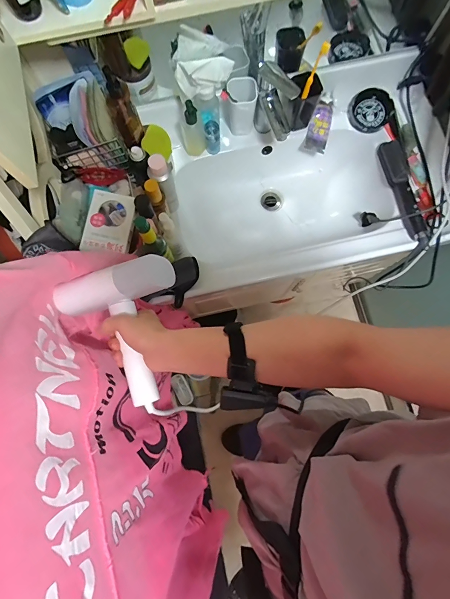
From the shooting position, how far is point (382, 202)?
2.799ft

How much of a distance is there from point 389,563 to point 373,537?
2.1cm

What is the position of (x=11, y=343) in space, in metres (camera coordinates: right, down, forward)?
(-0.222, 0.046, 0.337)

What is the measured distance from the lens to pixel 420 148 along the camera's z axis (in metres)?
0.834

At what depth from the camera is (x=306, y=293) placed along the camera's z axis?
1560 millimetres

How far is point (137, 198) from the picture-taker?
63.1 centimetres

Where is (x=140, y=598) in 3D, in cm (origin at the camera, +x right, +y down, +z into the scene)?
(-11.2, 39.8, 43.0)

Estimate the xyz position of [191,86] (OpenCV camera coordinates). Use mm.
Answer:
(-72, -456, 693)

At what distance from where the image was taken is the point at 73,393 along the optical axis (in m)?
0.411

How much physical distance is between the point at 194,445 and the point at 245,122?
1.285m

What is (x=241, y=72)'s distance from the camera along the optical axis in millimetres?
784

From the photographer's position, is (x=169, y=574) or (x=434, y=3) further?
(x=434, y=3)

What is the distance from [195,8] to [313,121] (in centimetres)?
45.2

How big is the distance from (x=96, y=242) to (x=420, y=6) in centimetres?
96.9

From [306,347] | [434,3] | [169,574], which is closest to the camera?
[306,347]

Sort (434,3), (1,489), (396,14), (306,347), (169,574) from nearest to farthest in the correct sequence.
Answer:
(1,489) → (306,347) → (169,574) → (434,3) → (396,14)

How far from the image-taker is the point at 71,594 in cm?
31.7

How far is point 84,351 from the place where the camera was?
49.8 centimetres

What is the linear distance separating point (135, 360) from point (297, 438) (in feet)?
0.838

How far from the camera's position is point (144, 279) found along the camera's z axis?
47.2 cm

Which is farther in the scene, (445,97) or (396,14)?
(396,14)

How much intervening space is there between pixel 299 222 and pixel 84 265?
69.9 centimetres

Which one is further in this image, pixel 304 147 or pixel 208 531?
pixel 304 147
